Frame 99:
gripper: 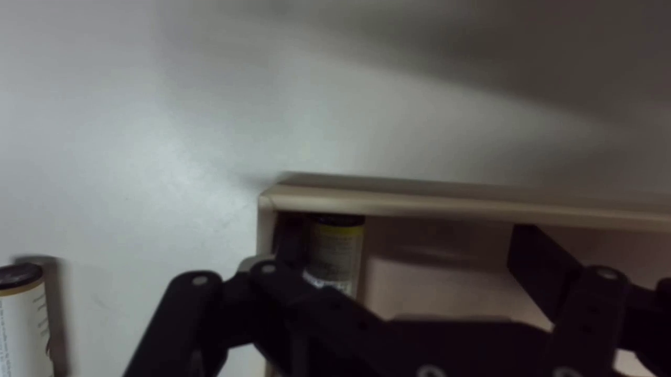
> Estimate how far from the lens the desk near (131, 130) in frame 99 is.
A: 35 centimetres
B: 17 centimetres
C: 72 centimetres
B
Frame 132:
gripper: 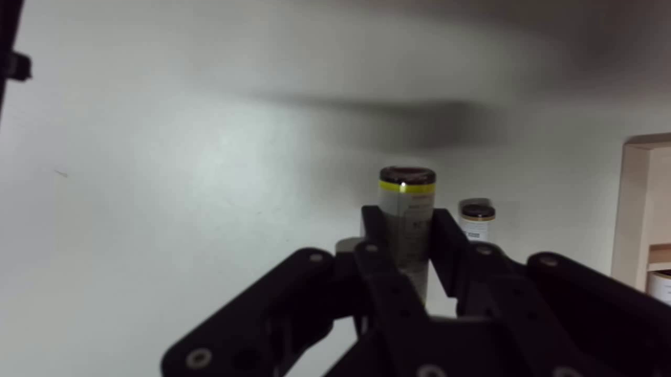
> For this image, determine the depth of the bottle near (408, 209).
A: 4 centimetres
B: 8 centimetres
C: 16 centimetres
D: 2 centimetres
C
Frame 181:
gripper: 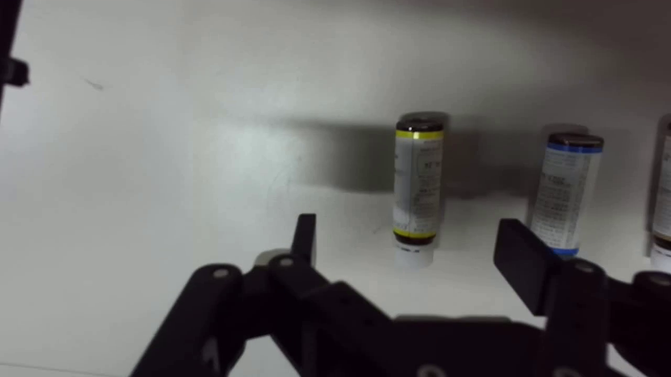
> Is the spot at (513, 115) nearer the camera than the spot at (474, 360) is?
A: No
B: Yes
A
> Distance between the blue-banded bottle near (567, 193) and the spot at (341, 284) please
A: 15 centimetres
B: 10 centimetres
A
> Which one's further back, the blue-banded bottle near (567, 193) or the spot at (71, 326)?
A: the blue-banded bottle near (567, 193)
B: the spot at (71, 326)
B
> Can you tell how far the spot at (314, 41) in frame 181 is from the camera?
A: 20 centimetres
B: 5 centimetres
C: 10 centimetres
A
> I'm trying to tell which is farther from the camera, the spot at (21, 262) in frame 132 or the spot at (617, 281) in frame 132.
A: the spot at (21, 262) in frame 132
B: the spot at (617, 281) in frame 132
A
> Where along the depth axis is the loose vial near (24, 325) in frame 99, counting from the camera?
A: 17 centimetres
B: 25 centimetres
A
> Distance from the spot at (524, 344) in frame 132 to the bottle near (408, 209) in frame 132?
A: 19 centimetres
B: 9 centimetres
B
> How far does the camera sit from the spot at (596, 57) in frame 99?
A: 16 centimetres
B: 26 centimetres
A
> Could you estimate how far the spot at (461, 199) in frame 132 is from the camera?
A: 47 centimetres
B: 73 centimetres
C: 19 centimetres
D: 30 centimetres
D
